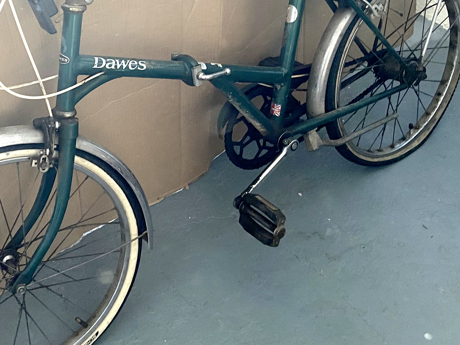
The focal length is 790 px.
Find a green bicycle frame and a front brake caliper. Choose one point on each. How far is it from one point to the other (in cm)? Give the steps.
Green bicycle frame: at (190, 76), depth ~ 156.6 cm
Front brake caliper: at (48, 141), depth ~ 144.8 cm
Offset in the image plane ~ 28.8 cm
Depth offset = 156.6 - 144.8 = 11.8 cm
Distance = sqrt(offset in the image plane**2 + depth offset**2) = sqrt(28.8**2 + 11.8**2) = 31.1 cm
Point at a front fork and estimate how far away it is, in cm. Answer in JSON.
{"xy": [62, 130], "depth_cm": 142.9}
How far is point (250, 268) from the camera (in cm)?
179.6
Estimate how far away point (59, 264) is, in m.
1.821
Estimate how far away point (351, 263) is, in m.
1.795
